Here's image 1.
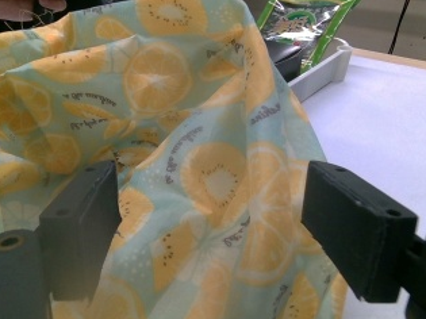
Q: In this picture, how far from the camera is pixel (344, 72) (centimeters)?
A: Pixel (344, 72) has a depth from the camera of 35.0 centimetres.
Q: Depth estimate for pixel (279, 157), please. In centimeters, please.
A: In this image, the depth of pixel (279, 157) is roughly 11.1 centimetres.
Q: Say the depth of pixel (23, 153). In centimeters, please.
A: From the lens, pixel (23, 153) is about 21.0 centimetres away.
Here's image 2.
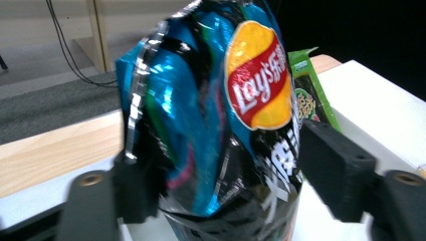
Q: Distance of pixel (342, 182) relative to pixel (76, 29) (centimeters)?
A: A string stretched from pixel (76, 29) to pixel (342, 182) would measure 134.6 centimetres.
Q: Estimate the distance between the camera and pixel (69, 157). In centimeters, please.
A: Along the camera's viewing axis, pixel (69, 157) is 24.4 centimetres out.
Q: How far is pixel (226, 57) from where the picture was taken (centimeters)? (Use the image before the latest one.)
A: In camera coordinates, pixel (226, 57) has a depth of 18.1 centimetres.
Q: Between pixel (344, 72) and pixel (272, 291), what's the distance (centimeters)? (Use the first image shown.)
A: The 3D distance between pixel (344, 72) and pixel (272, 291) comes to 30.8 centimetres.
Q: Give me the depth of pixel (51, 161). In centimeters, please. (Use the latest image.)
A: The camera's distance to pixel (51, 161) comes out to 23.5 centimetres.
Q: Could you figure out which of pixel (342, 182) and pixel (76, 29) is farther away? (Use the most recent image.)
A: Between pixel (342, 182) and pixel (76, 29), the object deeper in the scene is pixel (76, 29).
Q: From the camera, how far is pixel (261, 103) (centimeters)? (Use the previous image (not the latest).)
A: Pixel (261, 103) has a depth from the camera of 12.7 centimetres.
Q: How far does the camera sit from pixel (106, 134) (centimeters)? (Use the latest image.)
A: From where the picture was taken, pixel (106, 134) is about 27.6 centimetres away.
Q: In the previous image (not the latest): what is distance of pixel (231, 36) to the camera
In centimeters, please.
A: Seen from the camera, pixel (231, 36) lies at a depth of 17.5 centimetres.
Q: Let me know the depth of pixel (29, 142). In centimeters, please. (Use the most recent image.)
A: The picture puts pixel (29, 142) at a depth of 24.7 centimetres.
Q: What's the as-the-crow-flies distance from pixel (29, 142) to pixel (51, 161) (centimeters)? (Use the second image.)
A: Going straight from pixel (29, 142) to pixel (51, 161) covers 4.1 centimetres.
